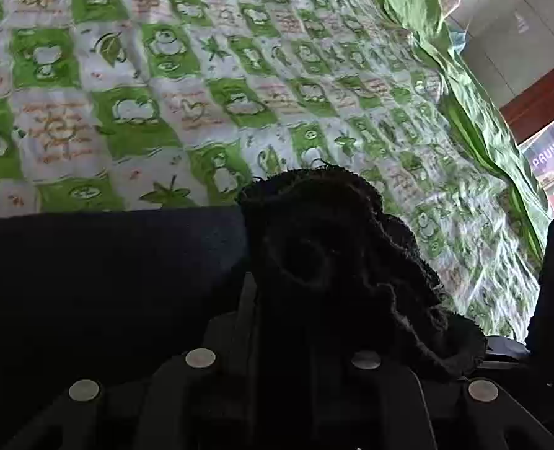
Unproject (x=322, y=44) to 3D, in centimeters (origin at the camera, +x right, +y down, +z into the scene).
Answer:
(4.6, -18.2, 35.6)

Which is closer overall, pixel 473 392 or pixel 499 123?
pixel 473 392

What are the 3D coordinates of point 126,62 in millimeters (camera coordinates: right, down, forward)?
(-86, -90, 190)

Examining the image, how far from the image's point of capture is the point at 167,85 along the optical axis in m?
0.204

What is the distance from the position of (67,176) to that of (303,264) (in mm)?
115

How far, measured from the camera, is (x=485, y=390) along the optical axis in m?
0.070

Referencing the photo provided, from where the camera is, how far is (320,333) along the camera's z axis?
9.0 cm

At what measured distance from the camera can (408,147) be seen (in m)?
0.354

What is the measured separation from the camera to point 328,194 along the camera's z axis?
9.4cm

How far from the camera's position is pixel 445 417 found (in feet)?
0.227

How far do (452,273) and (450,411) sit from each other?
251mm

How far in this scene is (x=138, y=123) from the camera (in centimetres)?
18.1

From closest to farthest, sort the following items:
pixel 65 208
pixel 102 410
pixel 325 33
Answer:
pixel 102 410 < pixel 65 208 < pixel 325 33

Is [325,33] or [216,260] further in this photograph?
[325,33]

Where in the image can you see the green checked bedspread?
(74, 18)

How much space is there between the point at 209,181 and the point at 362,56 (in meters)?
0.292

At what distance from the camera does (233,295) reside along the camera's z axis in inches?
5.89

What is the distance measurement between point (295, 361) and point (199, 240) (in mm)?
74

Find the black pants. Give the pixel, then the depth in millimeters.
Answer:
(12, 310), 97 millimeters
